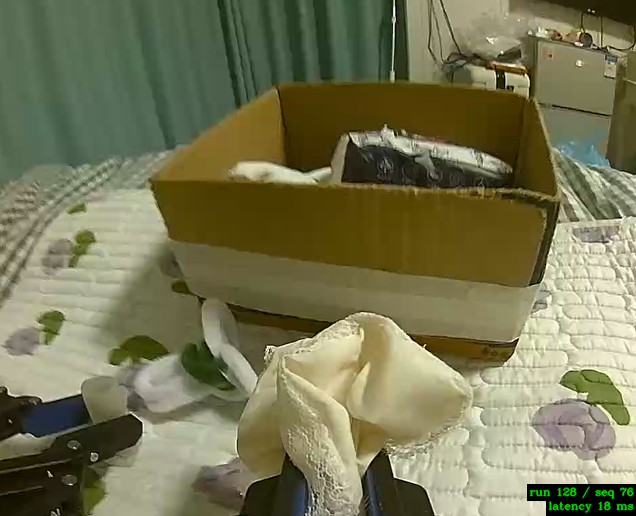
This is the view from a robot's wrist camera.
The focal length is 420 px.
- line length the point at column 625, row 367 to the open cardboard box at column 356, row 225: 19.5 cm.
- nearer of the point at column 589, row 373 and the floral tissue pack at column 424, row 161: The point at column 589, row 373.
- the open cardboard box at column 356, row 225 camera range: 19.3 cm.
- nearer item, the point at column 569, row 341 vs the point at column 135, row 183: The point at column 569, row 341.
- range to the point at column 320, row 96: 34.7 cm.
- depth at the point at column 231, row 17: 186.9 cm.
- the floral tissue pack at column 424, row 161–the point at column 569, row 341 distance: 15.1 cm.
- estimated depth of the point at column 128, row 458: 19.9 cm.
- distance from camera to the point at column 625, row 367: 20.6 cm.
